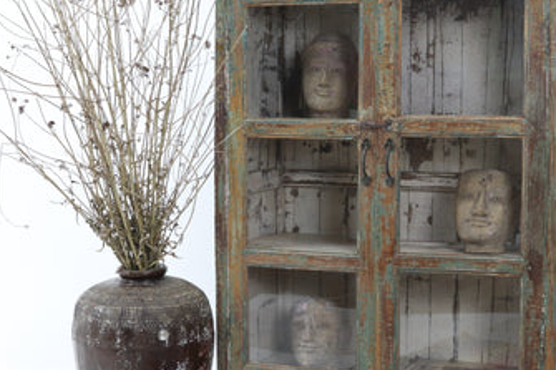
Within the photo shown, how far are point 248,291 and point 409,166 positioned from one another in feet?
2.05

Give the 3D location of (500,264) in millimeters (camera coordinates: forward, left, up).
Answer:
(3041, -623, -223)

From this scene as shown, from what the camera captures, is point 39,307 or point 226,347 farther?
point 39,307

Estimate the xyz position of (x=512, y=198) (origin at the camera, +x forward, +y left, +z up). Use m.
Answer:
(3.03, -0.65, -0.04)

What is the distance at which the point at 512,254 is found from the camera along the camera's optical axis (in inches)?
120

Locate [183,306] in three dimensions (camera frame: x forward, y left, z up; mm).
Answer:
(3288, 281, -362)

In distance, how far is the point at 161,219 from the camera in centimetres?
336

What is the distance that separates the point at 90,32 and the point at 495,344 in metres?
1.67

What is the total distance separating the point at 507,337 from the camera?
3.06 metres

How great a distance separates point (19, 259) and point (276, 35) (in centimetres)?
164

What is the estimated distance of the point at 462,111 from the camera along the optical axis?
305 centimetres

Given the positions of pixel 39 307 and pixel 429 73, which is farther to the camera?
pixel 39 307

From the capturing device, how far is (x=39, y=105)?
407 cm

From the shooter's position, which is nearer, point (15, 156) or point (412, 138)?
point (412, 138)

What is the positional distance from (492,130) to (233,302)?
0.94 m

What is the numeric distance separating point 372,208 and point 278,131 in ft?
1.18

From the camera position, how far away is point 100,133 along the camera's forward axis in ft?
10.9

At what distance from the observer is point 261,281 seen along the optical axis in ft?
10.9

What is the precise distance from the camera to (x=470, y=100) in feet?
10.0

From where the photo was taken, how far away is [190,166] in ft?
11.5

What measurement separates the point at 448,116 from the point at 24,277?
2.01 meters
